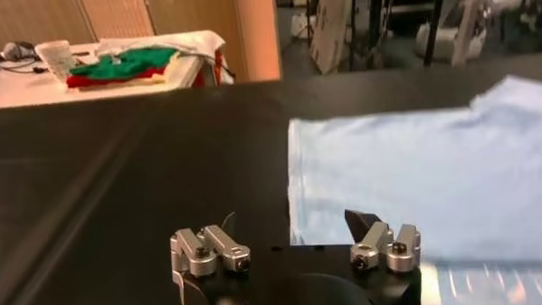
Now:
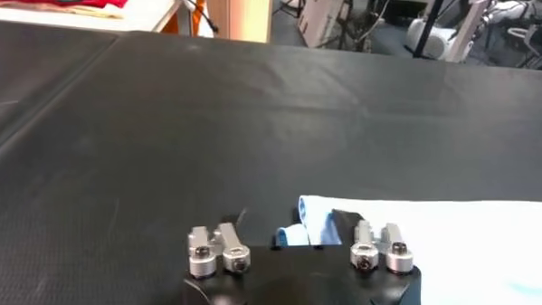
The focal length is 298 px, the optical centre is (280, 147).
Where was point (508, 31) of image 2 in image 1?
[521, 18]
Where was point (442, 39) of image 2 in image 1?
[450, 40]
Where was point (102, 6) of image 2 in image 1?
[150, 76]
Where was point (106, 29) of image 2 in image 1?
[154, 92]
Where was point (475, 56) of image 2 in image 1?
[492, 49]
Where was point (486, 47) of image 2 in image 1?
[502, 38]
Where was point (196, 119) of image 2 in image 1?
[224, 142]
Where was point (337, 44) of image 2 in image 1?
[348, 65]
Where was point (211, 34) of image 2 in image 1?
[231, 80]
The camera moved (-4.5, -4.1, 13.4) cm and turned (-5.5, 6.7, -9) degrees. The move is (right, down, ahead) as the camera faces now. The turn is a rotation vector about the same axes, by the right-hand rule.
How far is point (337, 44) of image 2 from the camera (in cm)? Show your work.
Match in image 1: (348, 65)
Lens distortion: small
Corrected for the turn = (348, 65) rotated by (5.5, -6.7, 9) degrees = (328, 45)
Disparity in x = 328 − 337 = -9 px, too small to triangulate
Depth ≈ 232.9 cm
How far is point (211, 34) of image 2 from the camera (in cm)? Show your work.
Match in image 1: (231, 80)
Lens distortion: small
Corrected for the turn = (231, 80) rotated by (5.5, -6.7, 9) degrees = (207, 37)
Disparity in x = 207 − 211 = -4 px, too small to triangulate
Depth ≈ 106.0 cm
